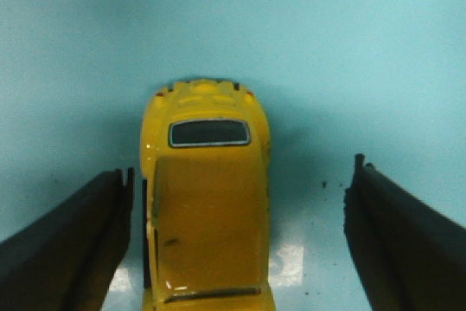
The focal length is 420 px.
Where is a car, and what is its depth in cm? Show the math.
Position in the image: (206, 136)
Endpoints: (146, 202), (268, 201)
Apparent size = √((268 − 146)² + (202 − 201)²) = 122 px
Physical size ≈ 4.0 cm
Distance from the camera = focal length × physical size ÷ apparent size = 420 × 4.0 ÷ 122 = 13.8 cm
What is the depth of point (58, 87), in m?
0.167
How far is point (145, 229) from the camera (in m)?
0.161
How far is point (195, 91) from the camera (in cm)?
15.1
